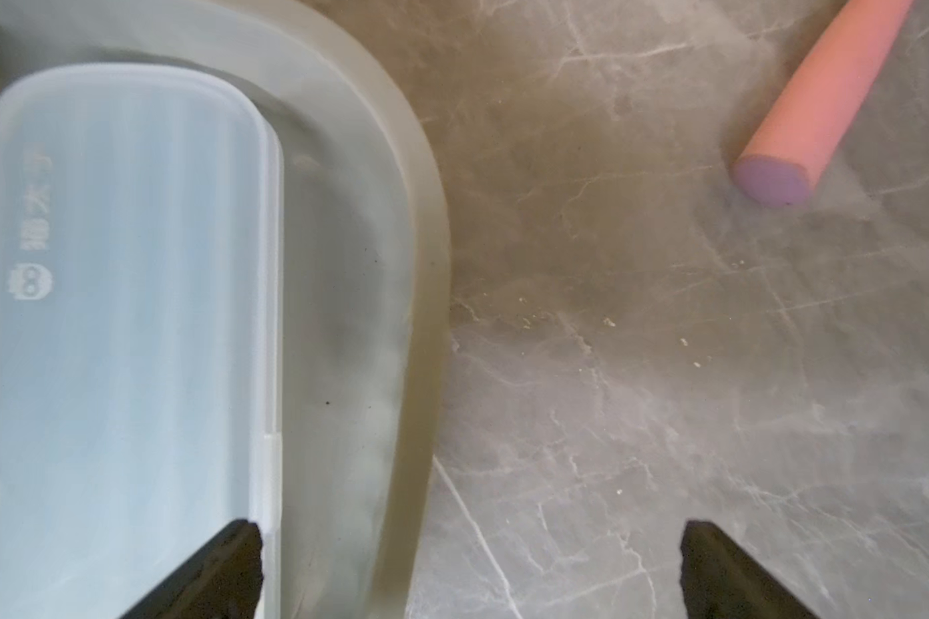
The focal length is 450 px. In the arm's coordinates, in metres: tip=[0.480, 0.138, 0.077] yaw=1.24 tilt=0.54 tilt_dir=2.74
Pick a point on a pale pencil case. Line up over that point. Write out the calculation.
Pale pencil case: pixel (115, 338)
Going straight down, the gripper lands at: (456, 454)
Gap right in the picture: about -0.095 m
Gap up in the picture: about 0.039 m
Picture right, in the arm's axes = (cos(yaw), sin(yaw)) = (cos(1.24), sin(1.24)) = (0.325, 0.946)
Picture up, in the arm's axes = (-sin(yaw), cos(yaw)) = (-0.946, 0.325)
Move = gap right * picture right + gap up * picture up = -0.095 * (0.325, 0.946) + 0.039 * (-0.946, 0.325) = (-0.068, -0.077) m
Goal = tip + move = (0.480, 0.138) + (-0.068, -0.077) = (0.412, 0.061) m
Distance to move = sqrt((-0.068)^2 + (-0.077)^2) = 0.103 m
Lined up before moving (within 0.02 m)? 0.103 >= 0.02, so no
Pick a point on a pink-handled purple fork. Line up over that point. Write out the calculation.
Pink-handled purple fork: pixel (836, 60)
Going straight down, the gripper lands at: (456, 454)
Gap right in the picture: about 0.130 m
Gap up in the picture: about 0.128 m
Picture right, in the arm's axes = (cos(yaw), sin(yaw)) = (cos(1.24), sin(1.24)) = (0.325, 0.946)
Picture up, in the arm's axes = (-sin(yaw), cos(yaw)) = (-0.946, 0.325)
Move = gap right * picture right + gap up * picture up = 0.130 * (0.325, 0.946) + 0.128 * (-0.946, 0.325) = (-0.079, 0.165) m
Goal = tip + move = (0.480, 0.138) + (-0.079, 0.165) = (0.401, 0.303) m
Distance to move = sqrt((-0.079)^2 + 0.165^2) = 0.183 m
Lined up before moving (within 0.02 m)? 0.183 >= 0.02, so no
